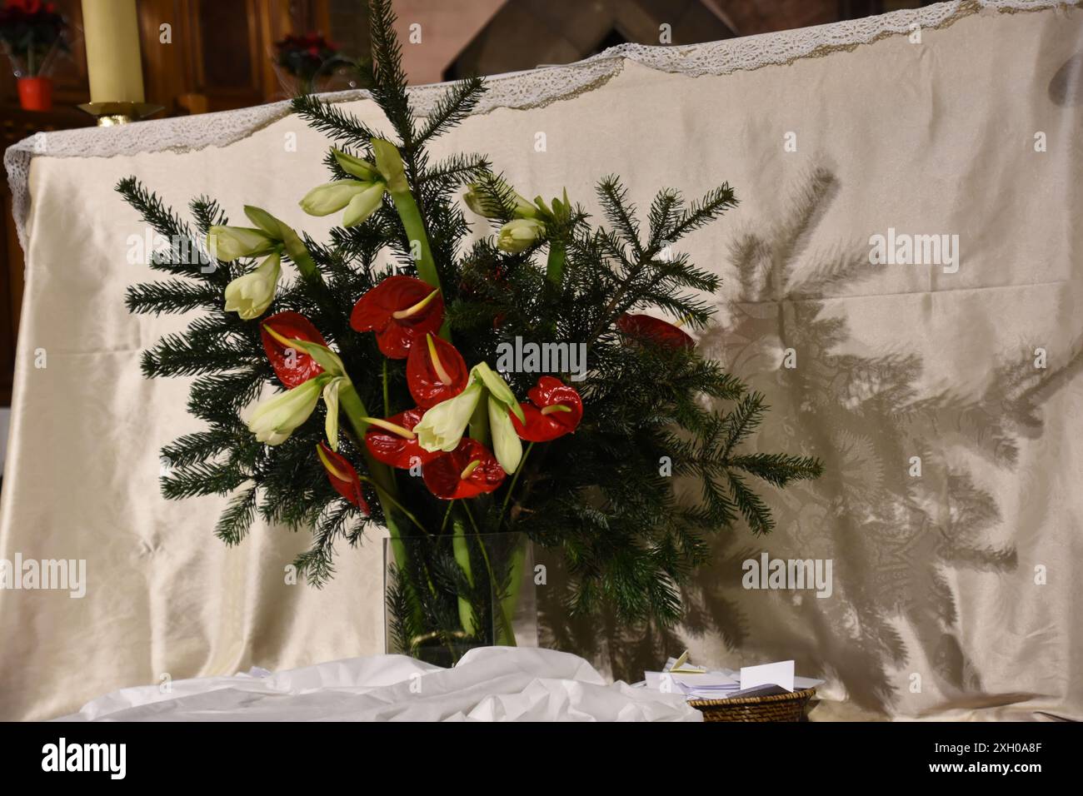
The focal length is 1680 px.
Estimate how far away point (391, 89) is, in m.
1.984
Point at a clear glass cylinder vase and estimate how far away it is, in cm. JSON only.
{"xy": [458, 594], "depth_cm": 196.2}
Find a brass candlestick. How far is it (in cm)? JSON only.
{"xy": [119, 111], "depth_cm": 278.6}
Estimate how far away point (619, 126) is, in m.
2.386
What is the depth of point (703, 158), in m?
2.340
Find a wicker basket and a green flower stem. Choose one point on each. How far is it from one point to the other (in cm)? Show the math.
Wicker basket: at (756, 707), depth ≈ 203.8 cm
Green flower stem: at (374, 467), depth ≈ 200.1 cm
Offset in the image plane ≈ 54.7 cm
Depth offset = 203.8 − 200.1 = 3.7 cm
Total distance = √(offset in the image plane² + depth offset²) = √(54.7² + 3.7²) = 54.8 cm
